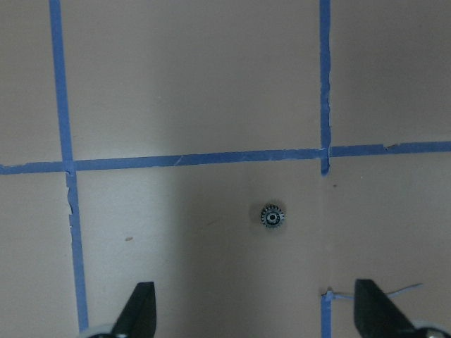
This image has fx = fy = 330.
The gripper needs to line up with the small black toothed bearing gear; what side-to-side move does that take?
30 millimeters right
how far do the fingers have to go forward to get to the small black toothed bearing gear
155 millimeters
